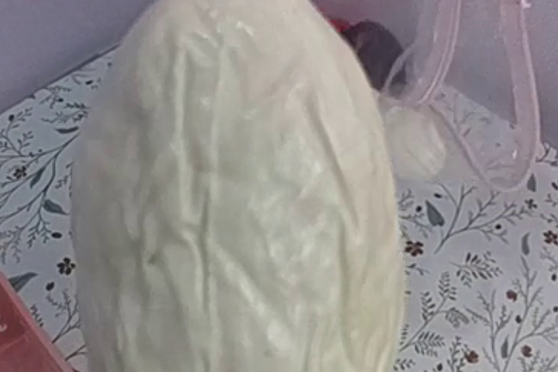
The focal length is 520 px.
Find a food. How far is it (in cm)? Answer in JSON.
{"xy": [235, 226], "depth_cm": 6.4}
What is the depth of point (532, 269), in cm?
45.0
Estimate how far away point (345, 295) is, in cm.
6.6
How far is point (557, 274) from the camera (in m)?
0.447
